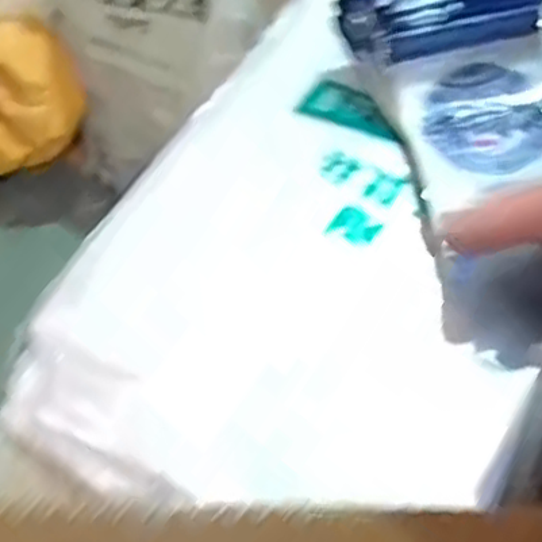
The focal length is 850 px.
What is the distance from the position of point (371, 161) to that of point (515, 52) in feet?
0.560

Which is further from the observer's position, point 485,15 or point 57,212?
point 57,212

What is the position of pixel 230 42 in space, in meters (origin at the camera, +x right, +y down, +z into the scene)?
(-0.055, -0.310, 1.185)

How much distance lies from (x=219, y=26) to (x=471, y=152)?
1.622ft

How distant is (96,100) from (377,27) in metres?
0.638

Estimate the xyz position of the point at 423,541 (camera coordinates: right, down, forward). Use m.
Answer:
(0.050, 0.088, 0.273)

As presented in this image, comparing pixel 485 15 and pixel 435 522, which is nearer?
pixel 435 522

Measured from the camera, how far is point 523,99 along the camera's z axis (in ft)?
2.708

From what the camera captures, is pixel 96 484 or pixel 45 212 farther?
pixel 45 212

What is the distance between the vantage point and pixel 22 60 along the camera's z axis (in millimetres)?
1315

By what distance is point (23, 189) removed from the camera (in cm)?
142.2

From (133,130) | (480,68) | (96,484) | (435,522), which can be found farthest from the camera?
(133,130)

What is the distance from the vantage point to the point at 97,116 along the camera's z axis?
138.0 cm

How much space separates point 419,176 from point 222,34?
0.480m

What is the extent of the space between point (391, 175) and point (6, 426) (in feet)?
1.478

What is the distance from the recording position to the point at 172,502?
2.291 ft

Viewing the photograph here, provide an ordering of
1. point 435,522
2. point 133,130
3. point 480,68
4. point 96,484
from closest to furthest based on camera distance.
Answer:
point 435,522 < point 96,484 < point 480,68 < point 133,130

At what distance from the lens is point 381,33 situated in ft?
2.793

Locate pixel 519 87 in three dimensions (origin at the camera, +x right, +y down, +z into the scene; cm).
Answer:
(24.1, -17.8, 83.2)

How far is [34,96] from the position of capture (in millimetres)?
1320

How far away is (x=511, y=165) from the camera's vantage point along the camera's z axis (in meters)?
0.776

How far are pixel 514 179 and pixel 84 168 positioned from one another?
0.894 metres

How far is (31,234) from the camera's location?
1.443 metres
